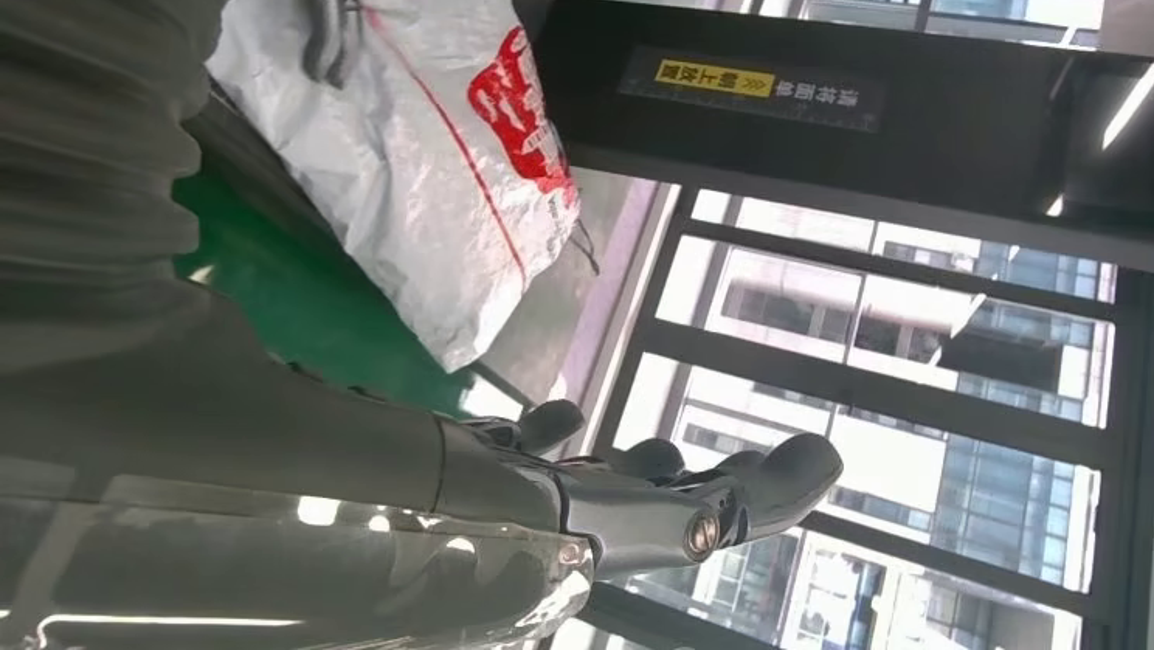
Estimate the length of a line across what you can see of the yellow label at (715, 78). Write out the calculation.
Real size ≈ 9.1 cm
Endpoints: (658, 70), (773, 87)
Size in pixels = √((773 − 658)² + (87 − 70)²) = 116 px
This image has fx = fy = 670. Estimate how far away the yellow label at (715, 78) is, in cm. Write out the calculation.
Distance = focal length × real size ÷ size in pixels = 670 × 9.1 ÷ 116 = 52.6 cm
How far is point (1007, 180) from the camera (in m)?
0.438
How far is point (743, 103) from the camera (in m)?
0.501
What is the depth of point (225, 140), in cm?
33.7
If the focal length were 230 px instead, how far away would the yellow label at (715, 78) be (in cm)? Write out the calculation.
Distance = focal length × real size ÷ size in pixels = 230 × 9.1 ÷ 116 = 18.0 cm
